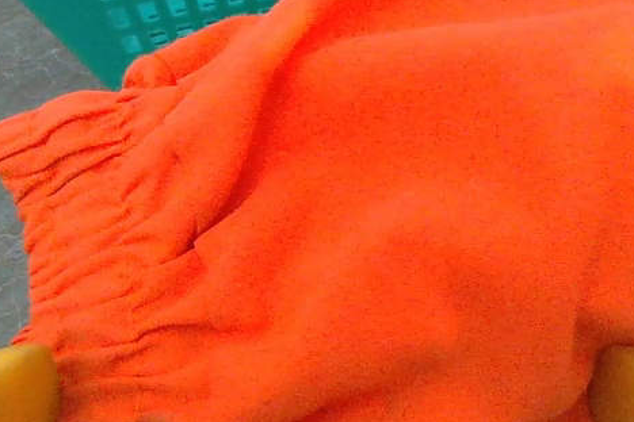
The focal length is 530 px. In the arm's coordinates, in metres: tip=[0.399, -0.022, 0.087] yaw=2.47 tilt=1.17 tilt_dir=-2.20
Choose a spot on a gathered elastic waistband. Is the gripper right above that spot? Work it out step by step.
Gathered elastic waistband: pixel (88, 206)
Where the gripper would land: (324, 372)
Error right in the image ≈ -0.041 m
Error up in the image ≈ 0.023 m
Image right, in the arm's axes = (cos(yaw), sin(yaw)) = (cos(2.47), sin(2.47)) = (-0.783, 0.622)
Image up, in the arm's axes = (-sin(yaw), cos(yaw)) = (-0.622, -0.783)
Move = error right · image right + error up · image up = -0.041 · (-0.783, 0.622) + 0.023 · (-0.622, -0.783) = (0.018, -0.044) m
Goal = tip + move = (0.399, -0.022) + (0.018, -0.044) = (0.417, -0.066) m
Length of the move = √(0.018² + (-0.044)²) = 0.048 m
Lined up (within 0.02 m)? 0.048 ≥ 0.02, so no
